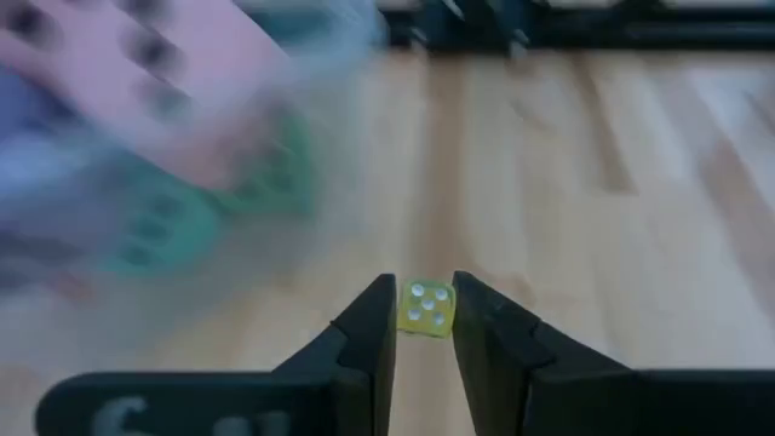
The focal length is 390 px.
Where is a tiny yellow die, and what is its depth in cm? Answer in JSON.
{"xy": [426, 307], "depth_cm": 10.2}
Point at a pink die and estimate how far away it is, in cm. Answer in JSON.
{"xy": [165, 67], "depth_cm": 16.2}
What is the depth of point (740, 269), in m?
0.251
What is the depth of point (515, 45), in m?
0.419
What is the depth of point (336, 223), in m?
0.296
